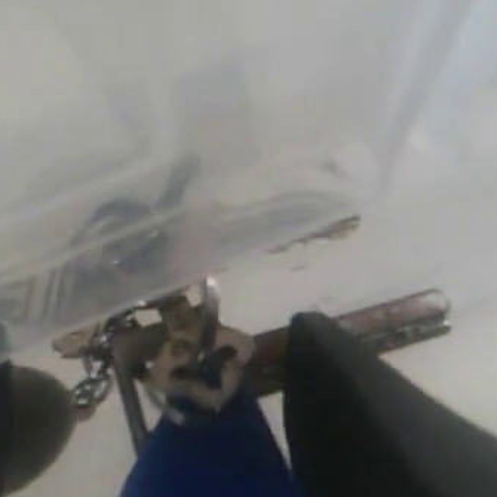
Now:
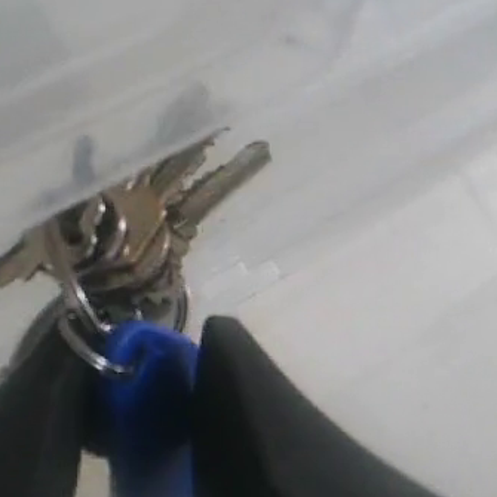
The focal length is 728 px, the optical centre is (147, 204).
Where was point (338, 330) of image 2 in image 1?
hidden
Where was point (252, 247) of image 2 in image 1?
hidden
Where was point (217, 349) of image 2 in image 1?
on the gripper
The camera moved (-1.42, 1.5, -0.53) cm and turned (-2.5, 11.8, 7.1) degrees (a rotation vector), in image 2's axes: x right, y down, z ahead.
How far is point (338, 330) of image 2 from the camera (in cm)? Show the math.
In image 1: hidden, so can't triangulate
Depth by eye ≈ 19.7 cm
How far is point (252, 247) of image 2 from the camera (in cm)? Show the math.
In image 1: hidden, so can't triangulate
Depth by eye ≈ 20.5 cm
